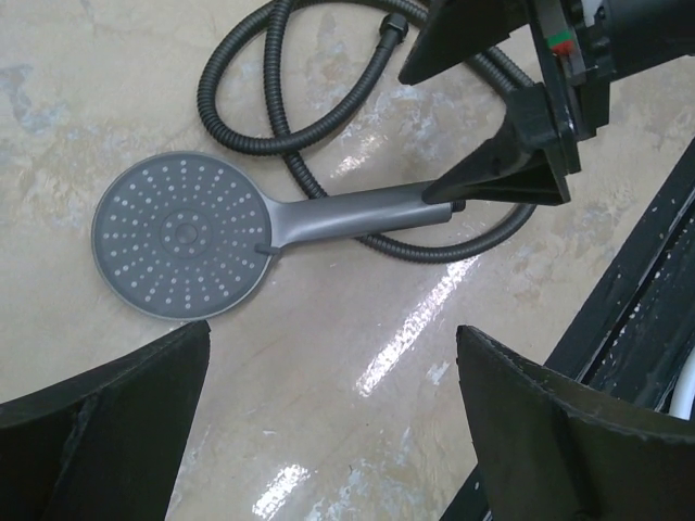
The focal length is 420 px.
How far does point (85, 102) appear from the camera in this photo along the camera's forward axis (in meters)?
0.31

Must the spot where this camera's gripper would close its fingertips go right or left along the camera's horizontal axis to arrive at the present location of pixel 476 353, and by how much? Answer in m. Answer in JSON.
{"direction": "right", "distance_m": 0.044}

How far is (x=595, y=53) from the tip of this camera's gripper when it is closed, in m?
0.14

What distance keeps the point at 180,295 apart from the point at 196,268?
20mm

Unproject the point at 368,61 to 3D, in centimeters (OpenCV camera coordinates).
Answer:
(1.2, -17.5, 36.3)

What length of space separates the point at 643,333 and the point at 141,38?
0.49m

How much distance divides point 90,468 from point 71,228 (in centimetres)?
27.0

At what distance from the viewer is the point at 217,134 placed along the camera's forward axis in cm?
30.9

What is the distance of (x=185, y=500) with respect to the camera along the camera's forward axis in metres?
0.28

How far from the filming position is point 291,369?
31.2 cm

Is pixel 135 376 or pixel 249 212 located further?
pixel 249 212

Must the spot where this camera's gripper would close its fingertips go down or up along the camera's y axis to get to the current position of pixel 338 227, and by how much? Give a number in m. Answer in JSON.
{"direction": "up", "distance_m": 0.050}

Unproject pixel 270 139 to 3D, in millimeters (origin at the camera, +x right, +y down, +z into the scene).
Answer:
(-61, -91, 309)

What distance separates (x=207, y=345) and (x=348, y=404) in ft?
0.62

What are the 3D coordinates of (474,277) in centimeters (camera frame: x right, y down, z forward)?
(10.0, 1.1, 35.3)

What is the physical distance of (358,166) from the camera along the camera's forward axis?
0.35 metres

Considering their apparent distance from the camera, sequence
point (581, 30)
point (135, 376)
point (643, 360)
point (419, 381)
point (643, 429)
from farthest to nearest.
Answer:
1. point (643, 360)
2. point (419, 381)
3. point (581, 30)
4. point (135, 376)
5. point (643, 429)

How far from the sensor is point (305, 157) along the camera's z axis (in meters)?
0.34

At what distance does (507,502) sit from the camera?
0.323 ft

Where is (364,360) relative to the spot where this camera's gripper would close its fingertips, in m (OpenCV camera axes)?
(0.016, 0.050, 0.176)

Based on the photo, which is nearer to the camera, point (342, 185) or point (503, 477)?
point (503, 477)

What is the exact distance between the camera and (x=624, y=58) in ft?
0.54

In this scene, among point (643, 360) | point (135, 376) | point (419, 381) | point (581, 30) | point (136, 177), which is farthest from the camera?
point (643, 360)

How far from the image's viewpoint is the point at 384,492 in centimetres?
31.2

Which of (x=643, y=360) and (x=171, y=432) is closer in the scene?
(x=171, y=432)

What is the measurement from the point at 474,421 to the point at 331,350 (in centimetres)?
20.2

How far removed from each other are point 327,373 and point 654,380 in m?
0.29
